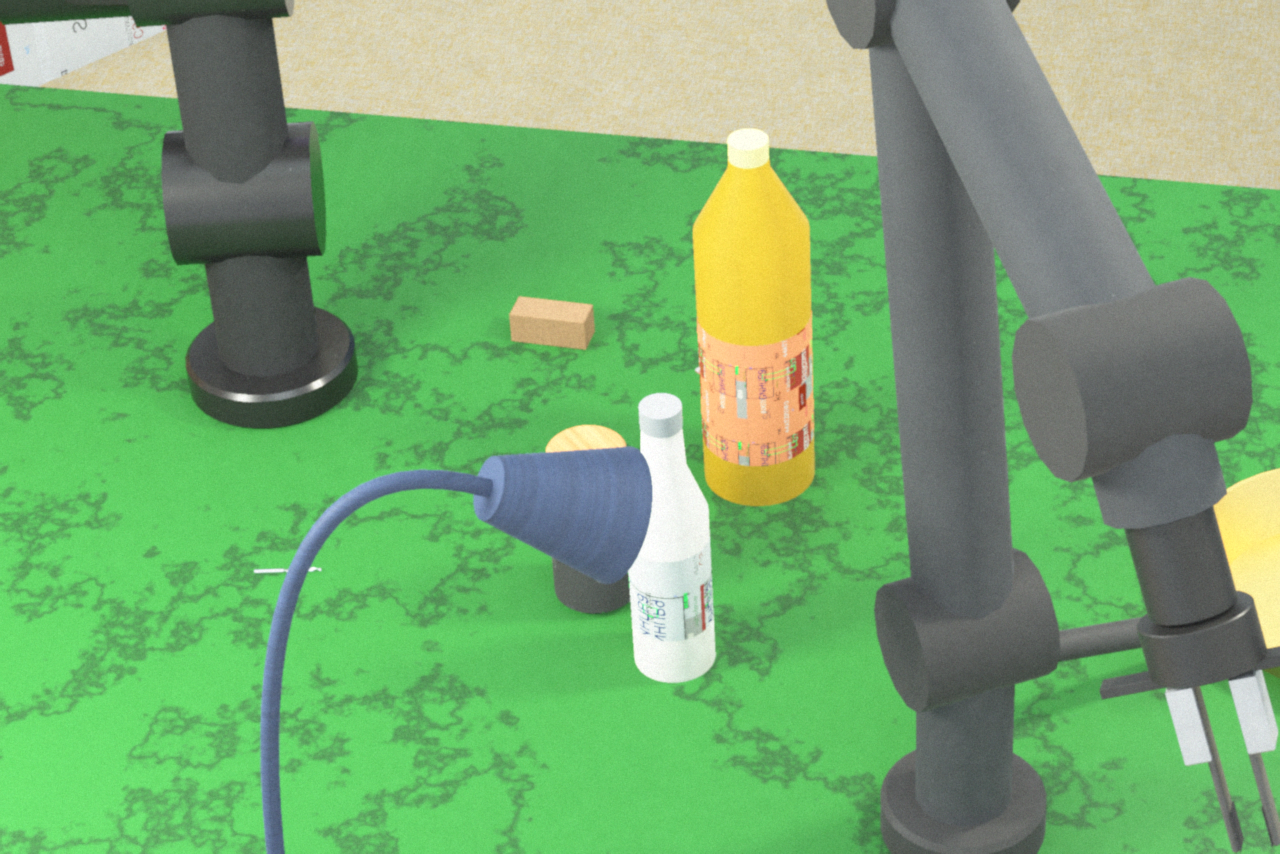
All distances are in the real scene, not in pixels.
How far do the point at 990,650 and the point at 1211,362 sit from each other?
44.5 cm

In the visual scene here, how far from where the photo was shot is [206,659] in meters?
2.236

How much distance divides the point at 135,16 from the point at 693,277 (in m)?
0.585

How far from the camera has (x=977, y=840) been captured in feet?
6.538

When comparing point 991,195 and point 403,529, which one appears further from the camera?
point 403,529

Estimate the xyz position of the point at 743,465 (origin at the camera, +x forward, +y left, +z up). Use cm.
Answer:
(232.7, -8.1, -3.0)

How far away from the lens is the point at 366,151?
281.0cm

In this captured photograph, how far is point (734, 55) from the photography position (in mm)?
4526

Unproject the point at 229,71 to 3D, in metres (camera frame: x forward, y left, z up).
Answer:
(2.296, 0.317, 0.274)

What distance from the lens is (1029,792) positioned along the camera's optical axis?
2027mm

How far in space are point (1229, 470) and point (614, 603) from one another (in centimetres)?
50.8

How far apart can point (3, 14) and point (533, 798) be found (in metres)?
0.860

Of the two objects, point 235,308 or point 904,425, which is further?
point 235,308

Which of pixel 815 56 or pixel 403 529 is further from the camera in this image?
pixel 815 56

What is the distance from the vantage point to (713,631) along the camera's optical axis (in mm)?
2190

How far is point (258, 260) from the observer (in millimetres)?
2397

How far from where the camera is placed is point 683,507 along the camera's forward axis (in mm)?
2102

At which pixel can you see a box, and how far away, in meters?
[552,323], 2.524 meters
